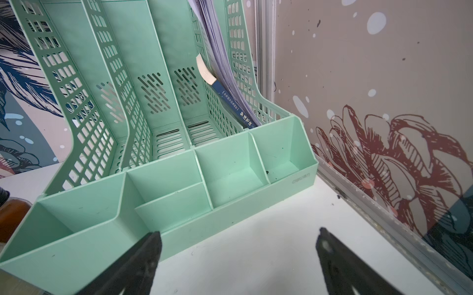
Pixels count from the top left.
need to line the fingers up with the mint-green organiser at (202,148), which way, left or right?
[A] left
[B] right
[A] left
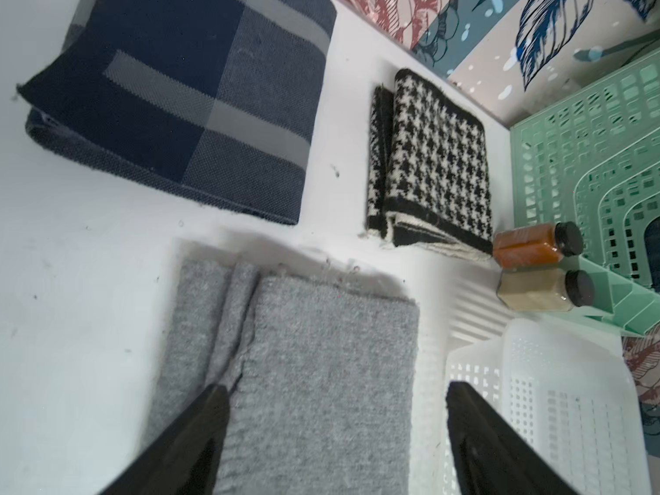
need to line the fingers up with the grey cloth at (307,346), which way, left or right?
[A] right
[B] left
[B] left
